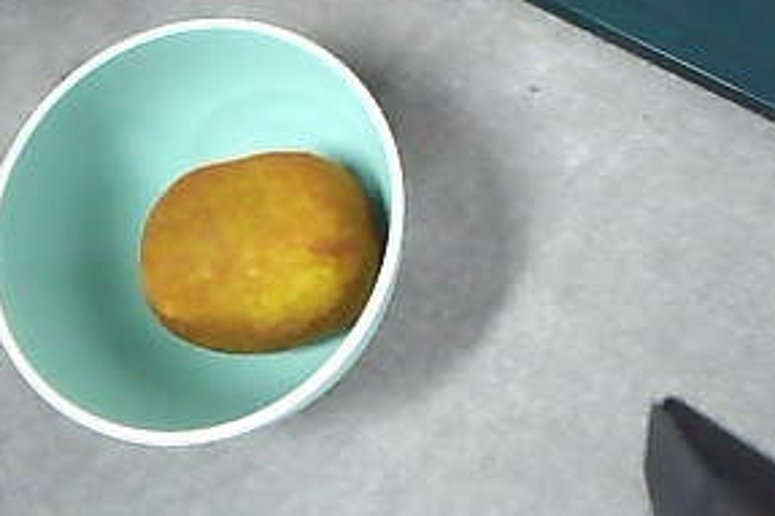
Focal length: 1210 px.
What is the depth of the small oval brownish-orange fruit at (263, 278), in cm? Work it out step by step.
Actual size: about 5.6 cm
Edges: (263, 152), (263, 352)
Size in the image = 352 - 152 = 200 px
Depth = focal length * actual size / size in the image = 1210 * 5.6 / 200 = 33.9 cm
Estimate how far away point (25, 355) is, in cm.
31.5
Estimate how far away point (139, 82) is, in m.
0.362
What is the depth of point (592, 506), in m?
0.330
